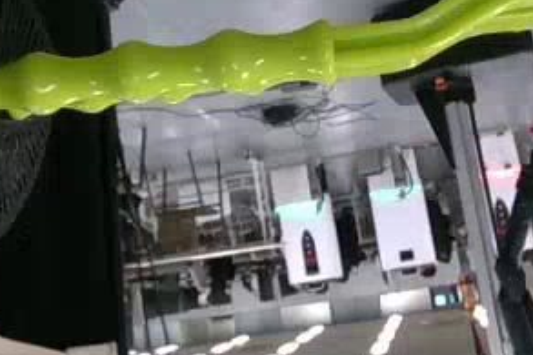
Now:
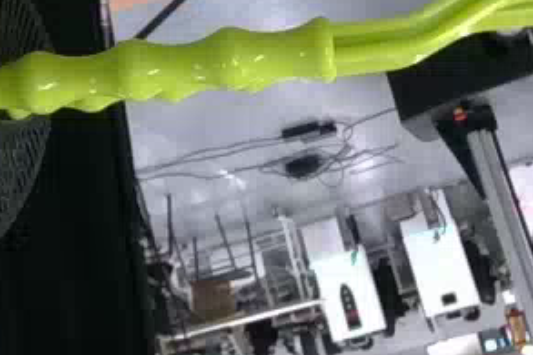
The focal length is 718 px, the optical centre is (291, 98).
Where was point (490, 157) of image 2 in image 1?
[464, 128]
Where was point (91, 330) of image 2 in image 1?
[65, 269]
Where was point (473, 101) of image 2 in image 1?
[455, 72]
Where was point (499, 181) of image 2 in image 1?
[470, 152]
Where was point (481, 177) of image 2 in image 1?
[452, 146]
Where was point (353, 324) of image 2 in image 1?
[311, 270]
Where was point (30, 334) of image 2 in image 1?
[5, 267]
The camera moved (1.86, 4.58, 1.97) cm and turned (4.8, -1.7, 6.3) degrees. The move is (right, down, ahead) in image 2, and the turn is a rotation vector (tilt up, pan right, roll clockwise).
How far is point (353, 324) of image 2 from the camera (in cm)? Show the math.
In image 1: (311, 270)
Lens distortion: small
Corrected for the turn = (311, 270) rotated by (-4.8, 1.7, -6.3) degrees = (356, 331)
Shift in y = 331 - 324 = 7 px, too small to triangulate
Estimated depth ≈ 605.0 cm
